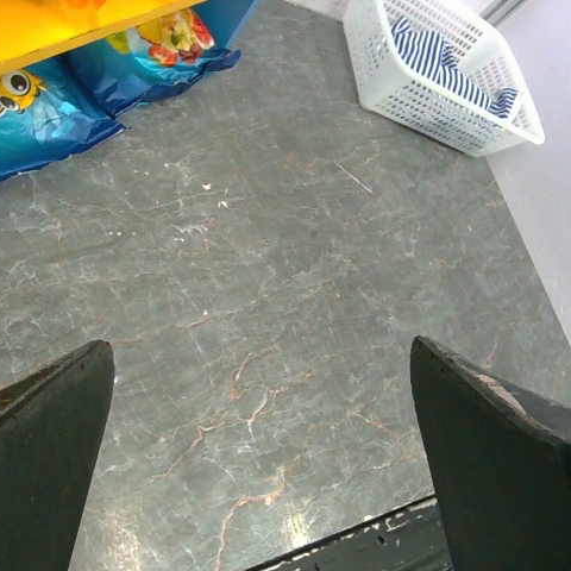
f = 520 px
**Question:** Does the blue bag at (140, 66) appear on the right-hand side relative to the gripper? Yes or no?
**Answer:** no

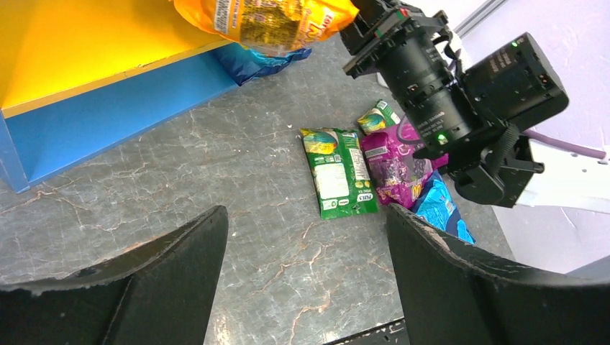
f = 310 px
**Question:** Does the smaller green packet at (342, 179) appear on the right-hand side relative to the gripper? Yes or no?
**Answer:** yes

